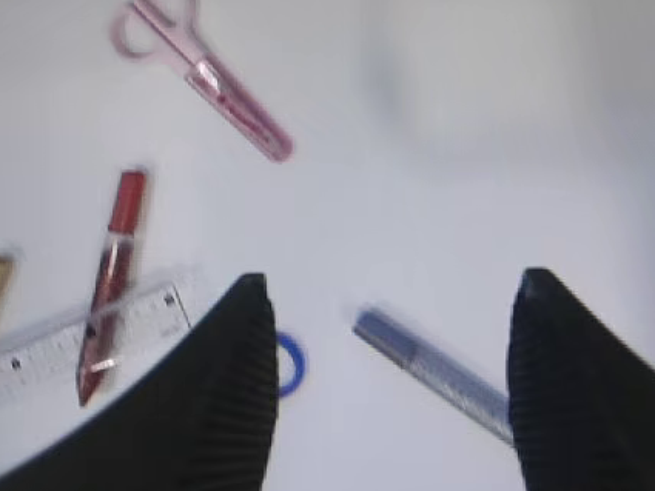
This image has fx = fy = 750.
(1) The pink scissors sideways from the fingers: how far in millimeters? Format: JSON Use signs: + is left.
Solution: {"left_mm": 103}
(2) Up or down relative to the camera picture to get the arm pointing at the silver pen at pixel 452,382? Format: JSON
Solution: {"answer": "down"}
(3) How far ahead of the fingertips is the pink scissors, measured along the gripper's pointing direction in millimeters? Format: JSON
Solution: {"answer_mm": 281}
(4) how much to nudge the hand left or right for the silver pen at pixel 452,382
Report lengths in millimeters. Format: JSON Count left as positive.
Solution: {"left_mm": -33}
(5) What distance along the pointing axis separates the jaws from the silver pen at pixel 452,382 in millimeters? Format: JSON
Solution: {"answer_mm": 179}
